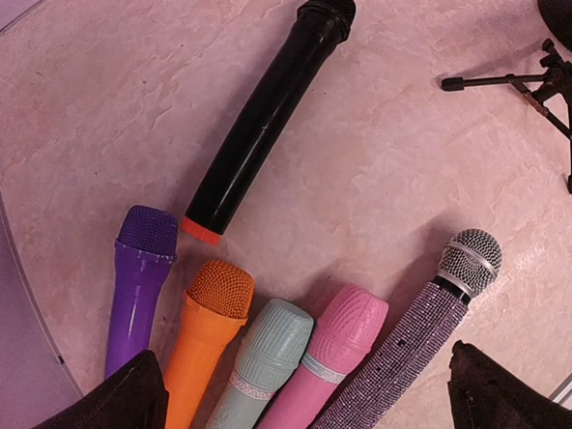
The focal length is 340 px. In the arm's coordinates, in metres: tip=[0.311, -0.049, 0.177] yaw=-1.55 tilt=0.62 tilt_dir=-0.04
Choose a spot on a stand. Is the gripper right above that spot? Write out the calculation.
Stand: pixel (562, 79)
Spot straight below the gripper: (296, 307)
Gap right in the image ~ 0.255 m
Gap up in the image ~ 0.185 m
Image right, in the arm's axes = (cos(yaw), sin(yaw)) = (cos(-1.55), sin(-1.55)) = (0.021, -1.000)
Image up, in the arm's axes = (-sin(yaw), cos(yaw)) = (1.000, 0.021)
Move = gap right * image right + gap up * image up = 0.255 * (0.021, -1.000) + 0.185 * (1.000, 0.021) = (0.190, -0.251) m
Target = tip + move = (0.311, -0.049) + (0.190, -0.251) = (0.501, -0.300) m
Distance to move = sqrt(0.190**2 + (-0.251)**2) = 0.315 m
Lined up (within 0.02 m)? 0.315 >= 0.02, so no
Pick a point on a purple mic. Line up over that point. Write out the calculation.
Purple mic: pixel (470, 264)
Spot straight below the gripper: (296, 307)
Gap right in the image ~ 0.128 m
Gap up in the image ~ 0.024 m
Image right, in the arm's axes = (cos(yaw), sin(yaw)) = (cos(-1.55), sin(-1.55)) = (0.021, -1.000)
Image up, in the arm's axes = (-sin(yaw), cos(yaw)) = (1.000, 0.021)
Move = gap right * image right + gap up * image up = 0.128 * (0.021, -1.000) + 0.024 * (1.000, 0.021) = (0.027, -0.127) m
Target = tip + move = (0.311, -0.049) + (0.027, -0.127) = (0.338, -0.176) m
Distance to move = sqrt(0.027**2 + (-0.127)**2) = 0.130 m
Lined up already (within 0.02 m)? 0.130 >= 0.02, so no
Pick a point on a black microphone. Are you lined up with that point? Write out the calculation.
Black microphone: pixel (326, 16)
Spot straight below the gripper: (296, 307)
Gap right in the image ~ 0.028 m
Gap up in the image ~ 0.225 m
Image right, in the arm's axes = (cos(yaw), sin(yaw)) = (cos(-1.55), sin(-1.55)) = (0.021, -1.000)
Image up, in the arm's axes = (-sin(yaw), cos(yaw)) = (1.000, 0.021)
Move = gap right * image right + gap up * image up = 0.028 * (0.021, -1.000) + 0.225 * (1.000, 0.021) = (0.226, -0.023) m
Target = tip + move = (0.311, -0.049) + (0.226, -0.023) = (0.537, -0.072) m
Distance to move = sqrt(0.226**2 + (-0.023)**2) = 0.227 m
Lined up (within 0.02 m)? 0.227 >= 0.02, so no
